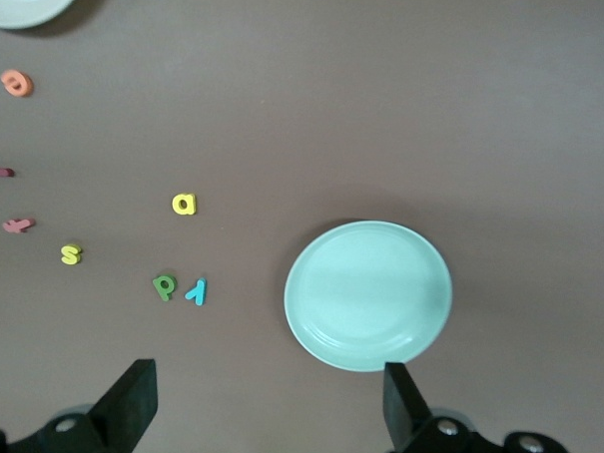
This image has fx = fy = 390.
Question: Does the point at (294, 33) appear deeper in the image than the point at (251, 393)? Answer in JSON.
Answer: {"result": false}

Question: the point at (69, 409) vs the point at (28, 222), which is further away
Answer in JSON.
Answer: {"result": "point at (69, 409)"}

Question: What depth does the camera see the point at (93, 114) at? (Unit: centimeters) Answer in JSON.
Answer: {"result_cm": 43.0}

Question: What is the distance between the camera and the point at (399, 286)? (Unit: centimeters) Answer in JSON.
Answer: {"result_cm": 47.6}

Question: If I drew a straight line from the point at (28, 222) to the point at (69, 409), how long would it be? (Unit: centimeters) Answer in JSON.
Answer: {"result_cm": 28.1}

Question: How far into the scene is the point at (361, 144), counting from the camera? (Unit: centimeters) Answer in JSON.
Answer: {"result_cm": 43.5}

